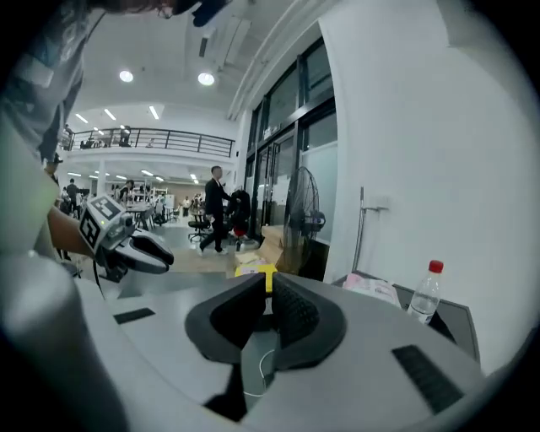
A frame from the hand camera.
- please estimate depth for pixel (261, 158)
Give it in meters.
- I'd estimate 3.121 m.
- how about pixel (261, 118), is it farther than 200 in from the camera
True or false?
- false
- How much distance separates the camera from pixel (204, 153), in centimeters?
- Roughly 406.8 cm from the viewpoint.
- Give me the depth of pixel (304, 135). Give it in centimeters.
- I'd say 183.2 cm.
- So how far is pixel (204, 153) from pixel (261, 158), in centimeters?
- It's about 246.0 cm.
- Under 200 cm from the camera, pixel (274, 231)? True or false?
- true
